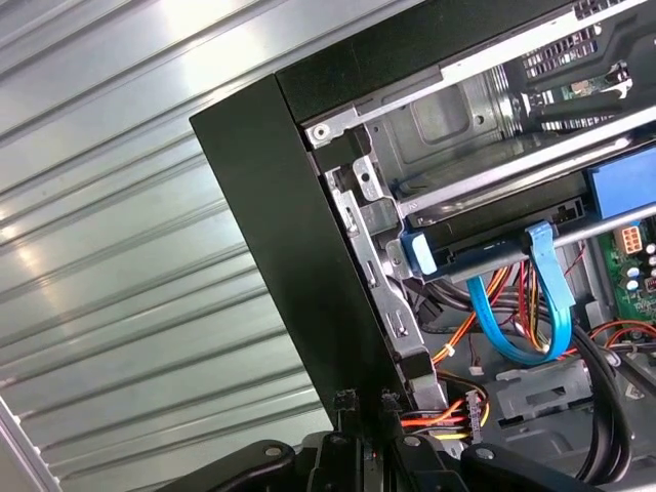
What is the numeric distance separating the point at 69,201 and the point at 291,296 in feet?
0.93

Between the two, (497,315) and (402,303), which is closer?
(402,303)

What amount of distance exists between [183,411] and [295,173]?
1.094 feet

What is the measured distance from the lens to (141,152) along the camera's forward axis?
12.87 inches

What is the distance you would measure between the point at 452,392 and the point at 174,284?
0.26 m

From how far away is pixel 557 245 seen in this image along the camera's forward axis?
6.71 inches

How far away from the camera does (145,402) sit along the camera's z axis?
39.3 centimetres

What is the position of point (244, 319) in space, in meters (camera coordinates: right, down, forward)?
(-0.074, 0.060, 0.358)

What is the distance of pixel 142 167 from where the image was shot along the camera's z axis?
33.0cm

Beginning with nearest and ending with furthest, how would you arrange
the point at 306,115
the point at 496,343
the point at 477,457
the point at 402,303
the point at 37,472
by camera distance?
the point at 477,457 < the point at 306,115 < the point at 402,303 < the point at 496,343 < the point at 37,472

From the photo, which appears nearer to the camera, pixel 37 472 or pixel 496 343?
pixel 496 343

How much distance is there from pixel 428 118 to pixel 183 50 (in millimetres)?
191

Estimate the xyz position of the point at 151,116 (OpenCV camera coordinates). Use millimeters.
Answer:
(-140, -107, 319)

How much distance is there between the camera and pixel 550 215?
0.16 m

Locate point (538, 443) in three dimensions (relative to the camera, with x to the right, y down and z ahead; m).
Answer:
(0.164, 0.149, 0.311)

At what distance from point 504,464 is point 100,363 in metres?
0.39

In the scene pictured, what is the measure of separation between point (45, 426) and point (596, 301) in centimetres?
52.7

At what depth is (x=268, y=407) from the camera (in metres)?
0.38

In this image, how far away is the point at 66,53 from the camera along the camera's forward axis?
0.31 meters

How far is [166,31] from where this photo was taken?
0.30 meters

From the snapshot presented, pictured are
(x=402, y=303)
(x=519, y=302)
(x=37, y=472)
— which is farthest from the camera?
(x=37, y=472)

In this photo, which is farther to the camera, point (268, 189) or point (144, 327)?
point (144, 327)

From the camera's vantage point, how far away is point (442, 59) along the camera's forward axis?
132mm
